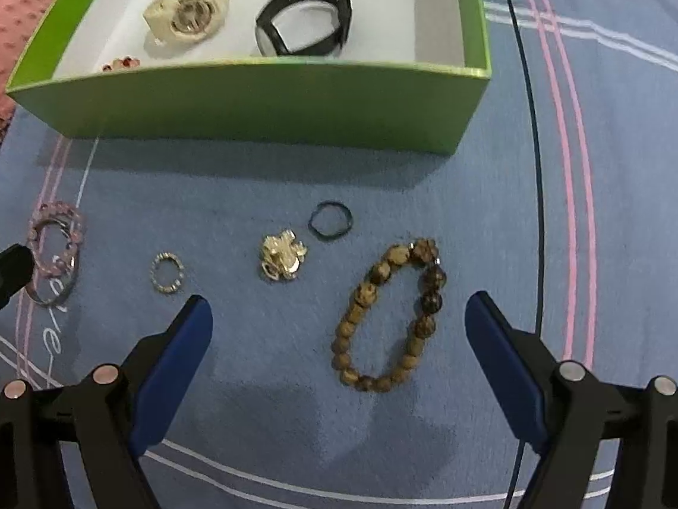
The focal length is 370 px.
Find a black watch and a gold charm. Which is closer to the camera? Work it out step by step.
Black watch: pixel (305, 18), depth ≈ 22.8 cm
Gold charm: pixel (282, 257), depth ≈ 16.9 cm
Compare the depths: 16.9 < 22.8
Answer: gold charm
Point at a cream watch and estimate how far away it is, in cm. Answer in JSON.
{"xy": [189, 9], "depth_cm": 20.5}
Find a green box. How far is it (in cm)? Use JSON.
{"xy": [252, 109], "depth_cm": 16.7}
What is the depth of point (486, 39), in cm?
12.8
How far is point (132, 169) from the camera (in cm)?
20.5
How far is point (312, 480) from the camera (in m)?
0.14
